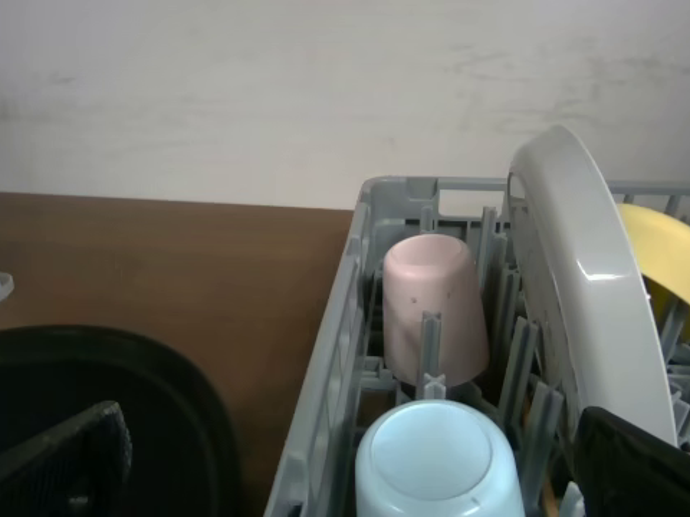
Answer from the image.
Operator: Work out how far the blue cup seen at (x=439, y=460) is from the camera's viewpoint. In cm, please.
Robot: 16.4 cm.
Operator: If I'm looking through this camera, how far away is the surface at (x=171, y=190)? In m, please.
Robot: 0.680 m.
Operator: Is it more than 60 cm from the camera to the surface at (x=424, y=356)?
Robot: No.
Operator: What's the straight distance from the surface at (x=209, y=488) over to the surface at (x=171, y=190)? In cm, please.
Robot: 50.1 cm.
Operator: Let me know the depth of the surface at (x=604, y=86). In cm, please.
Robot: 50.3 cm.
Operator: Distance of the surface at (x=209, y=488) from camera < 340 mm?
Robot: Yes.
